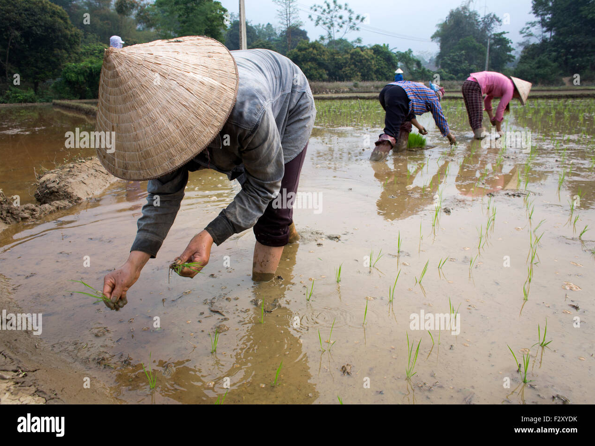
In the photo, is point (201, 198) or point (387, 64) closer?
point (201, 198)

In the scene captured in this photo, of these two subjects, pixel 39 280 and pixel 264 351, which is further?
pixel 39 280

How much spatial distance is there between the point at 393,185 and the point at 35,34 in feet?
85.5

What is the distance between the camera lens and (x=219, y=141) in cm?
146

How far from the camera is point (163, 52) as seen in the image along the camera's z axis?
4.27 feet

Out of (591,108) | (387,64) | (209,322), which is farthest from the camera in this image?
(387,64)

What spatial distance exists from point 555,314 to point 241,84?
179cm

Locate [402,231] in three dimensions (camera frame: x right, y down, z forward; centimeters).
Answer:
(78, 6, 300)

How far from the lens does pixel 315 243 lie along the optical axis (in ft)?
9.32

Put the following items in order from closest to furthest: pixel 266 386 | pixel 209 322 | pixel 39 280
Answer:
pixel 266 386 < pixel 209 322 < pixel 39 280

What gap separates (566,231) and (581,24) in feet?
100

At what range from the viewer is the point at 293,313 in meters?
2.07

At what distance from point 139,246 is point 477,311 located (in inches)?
62.7

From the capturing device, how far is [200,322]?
199 centimetres

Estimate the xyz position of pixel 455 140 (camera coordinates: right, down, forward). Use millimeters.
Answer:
(2332, -1218, 5935)

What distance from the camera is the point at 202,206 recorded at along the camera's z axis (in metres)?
3.58

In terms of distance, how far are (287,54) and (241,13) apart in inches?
731

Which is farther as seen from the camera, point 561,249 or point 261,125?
point 561,249

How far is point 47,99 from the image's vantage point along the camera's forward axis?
76.0 ft

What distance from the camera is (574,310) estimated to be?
76.4 inches

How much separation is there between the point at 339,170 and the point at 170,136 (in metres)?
3.73

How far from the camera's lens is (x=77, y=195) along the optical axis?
3.91 m

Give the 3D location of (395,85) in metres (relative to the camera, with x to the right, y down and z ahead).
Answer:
(1.26, -1.78, 5.17)
